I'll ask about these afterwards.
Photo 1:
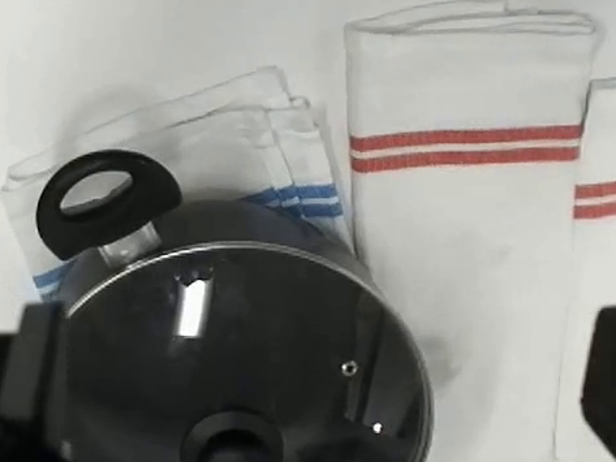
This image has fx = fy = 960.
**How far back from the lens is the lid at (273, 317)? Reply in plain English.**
From the lens, the lid at (273, 317) is about 56.7 cm away.

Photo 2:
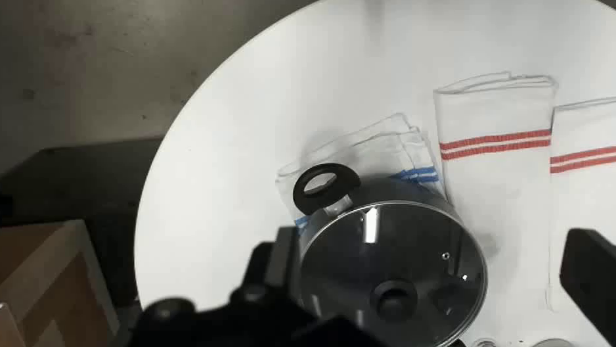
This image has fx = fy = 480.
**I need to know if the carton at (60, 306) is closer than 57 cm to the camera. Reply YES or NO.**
NO

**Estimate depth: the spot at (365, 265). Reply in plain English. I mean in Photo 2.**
From where the picture was taken, the spot at (365, 265) is about 61.1 cm away.

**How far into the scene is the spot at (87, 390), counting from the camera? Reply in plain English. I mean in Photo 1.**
From the lens, the spot at (87, 390) is about 56.9 cm away.

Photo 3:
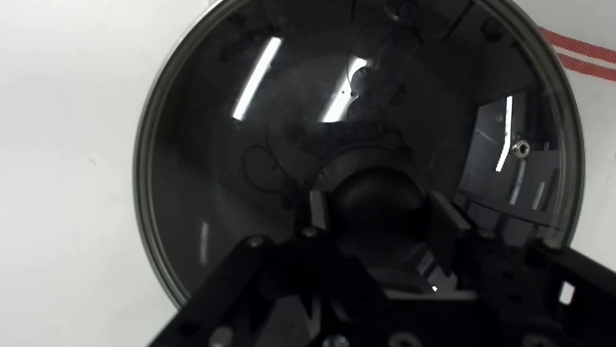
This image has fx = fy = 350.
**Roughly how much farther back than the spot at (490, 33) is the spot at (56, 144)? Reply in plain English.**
In this image, the spot at (56, 144) is behind the spot at (490, 33) by roughly 10.9 cm.

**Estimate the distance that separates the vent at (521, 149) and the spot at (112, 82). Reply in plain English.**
The straight-line distance between the vent at (521, 149) and the spot at (112, 82) is 32.2 cm.

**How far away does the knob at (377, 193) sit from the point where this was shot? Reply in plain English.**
The distance from the camera to the knob at (377, 193) is 16.1 cm.

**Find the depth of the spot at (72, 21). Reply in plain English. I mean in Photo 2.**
The distance between the lens and the spot at (72, 21) is 138.1 cm.

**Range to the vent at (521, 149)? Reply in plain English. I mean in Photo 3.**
Along the camera's viewing axis, the vent at (521, 149) is 21.3 cm out.

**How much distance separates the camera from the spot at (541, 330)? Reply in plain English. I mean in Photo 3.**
Looking through the camera, the spot at (541, 330) is about 7.7 cm away.

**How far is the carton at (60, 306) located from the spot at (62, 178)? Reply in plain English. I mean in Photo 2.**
The vector from the carton at (60, 306) to the spot at (62, 178) has a length of 48.3 cm.

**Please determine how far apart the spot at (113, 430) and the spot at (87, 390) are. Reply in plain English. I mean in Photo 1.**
The distance from the spot at (113, 430) to the spot at (87, 390) is 3.2 cm.

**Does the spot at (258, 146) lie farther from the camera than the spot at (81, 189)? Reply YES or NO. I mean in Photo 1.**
YES

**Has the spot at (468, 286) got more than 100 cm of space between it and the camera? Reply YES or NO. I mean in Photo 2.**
NO

